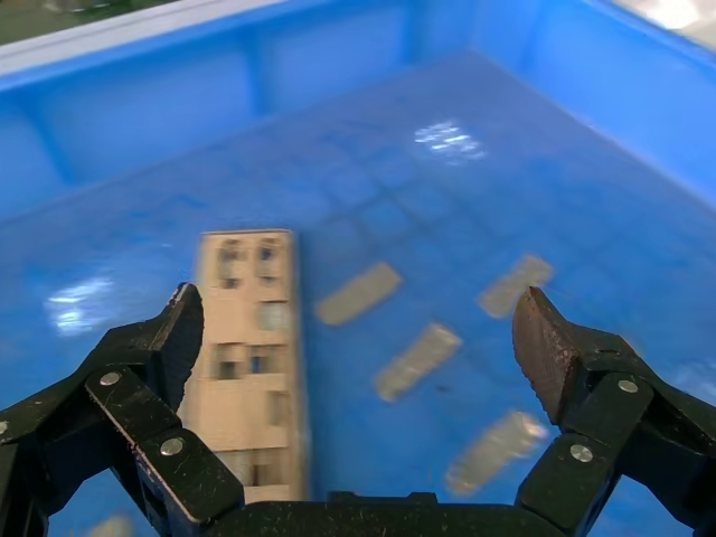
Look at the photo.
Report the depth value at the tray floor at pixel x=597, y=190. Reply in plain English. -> In this image, the depth of the tray floor at pixel x=597, y=190 is roughly 12.4 in.
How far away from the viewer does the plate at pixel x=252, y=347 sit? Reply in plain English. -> The depth at the plate at pixel x=252, y=347 is 8.6 in.
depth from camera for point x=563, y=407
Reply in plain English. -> Seen from the camera, point x=563, y=407 lies at a depth of 5.0 in.
